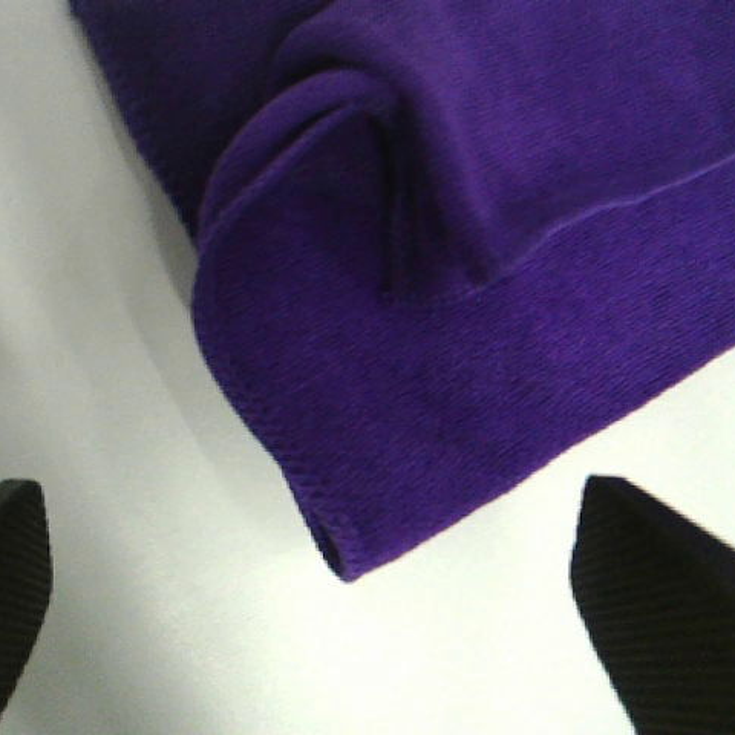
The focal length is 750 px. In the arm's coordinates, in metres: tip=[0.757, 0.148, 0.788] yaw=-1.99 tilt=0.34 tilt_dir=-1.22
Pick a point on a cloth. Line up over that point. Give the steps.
Cloth: pixel (480, 222)
Spot straight below the gripper: (259, 457)
Error right in the image ≈ 0.043 m
Error up in the image ≈ 0.051 m
Image right, in the arm's axes = (cos(yaw), sin(yaw)) = (cos(-1.99), sin(-1.99)) = (-0.407, -0.913)
Image up, in the arm's axes = (-sin(yaw), cos(yaw)) = (0.913, -0.407)
Move = error right · image right + error up · image up = 0.043 · (-0.407, -0.913) + 0.051 · (0.913, -0.407) = (0.029, -0.060) m
Goal = tip + move = (0.757, 0.148) + (0.029, -0.060) = (0.786, 0.088) m
Distance to move = √(0.029² + (-0.060)²) = 0.067 m
Lined up already (within 0.02 m)? 0.067 ≥ 0.02, so no
